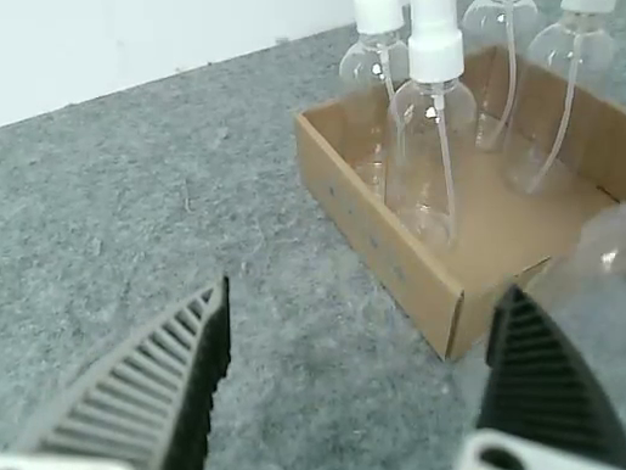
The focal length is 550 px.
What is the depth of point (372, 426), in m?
0.218
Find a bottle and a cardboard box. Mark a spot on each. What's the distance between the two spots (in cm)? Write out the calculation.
Bottle: at (430, 127), depth ≈ 23.3 cm
Cardboard box: at (512, 231), depth ≈ 27.8 cm
Gap in the image plane ≈ 7.1 cm
Depth gap = 27.8 - 23.3 = 4.5 cm
Straight-line distance = √(gap in the image plane² + depth gap²) = √(7.1² + 4.5²) = 8.4 cm
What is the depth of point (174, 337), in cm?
10.2
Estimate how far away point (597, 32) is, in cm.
24.9
